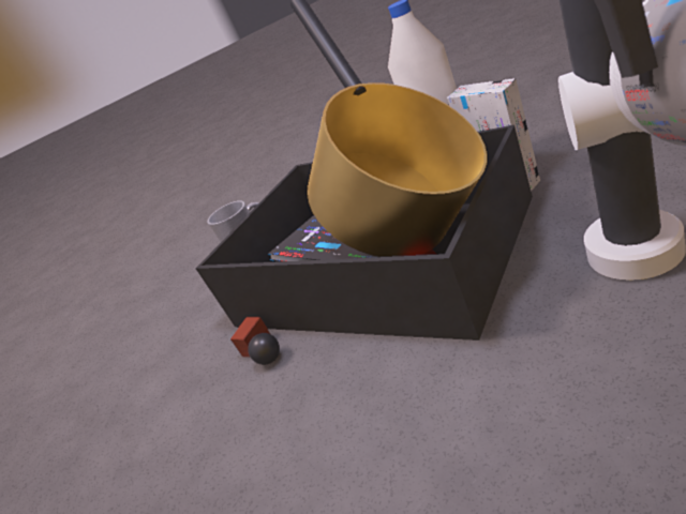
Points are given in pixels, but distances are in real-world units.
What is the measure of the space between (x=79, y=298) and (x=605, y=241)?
1.082 m

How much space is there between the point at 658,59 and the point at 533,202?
595 mm

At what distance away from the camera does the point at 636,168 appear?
1.725ft

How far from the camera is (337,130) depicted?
0.694 meters

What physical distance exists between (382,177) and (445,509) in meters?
0.431

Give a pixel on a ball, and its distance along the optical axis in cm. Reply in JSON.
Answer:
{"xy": [264, 348], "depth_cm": 69.6}

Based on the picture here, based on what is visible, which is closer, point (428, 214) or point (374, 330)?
point (428, 214)

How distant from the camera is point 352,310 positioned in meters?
0.670

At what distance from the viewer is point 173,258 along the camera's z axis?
1.168 metres

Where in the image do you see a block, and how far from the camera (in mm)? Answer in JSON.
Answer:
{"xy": [248, 333], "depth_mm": 734}

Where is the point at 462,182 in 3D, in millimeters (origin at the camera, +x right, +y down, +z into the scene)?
(154, -96, 680)

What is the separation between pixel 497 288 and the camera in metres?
0.657

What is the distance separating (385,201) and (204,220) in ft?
2.672

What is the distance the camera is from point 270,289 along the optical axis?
0.722m

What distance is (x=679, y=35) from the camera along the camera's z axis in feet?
0.638

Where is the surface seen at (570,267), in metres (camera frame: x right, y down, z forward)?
(0.275, 0.012, 0.638)

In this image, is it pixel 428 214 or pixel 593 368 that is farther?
pixel 428 214

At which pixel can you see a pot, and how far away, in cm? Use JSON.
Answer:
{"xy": [391, 152], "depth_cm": 75.8}

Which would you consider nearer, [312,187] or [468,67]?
[312,187]

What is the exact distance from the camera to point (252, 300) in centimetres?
76.0
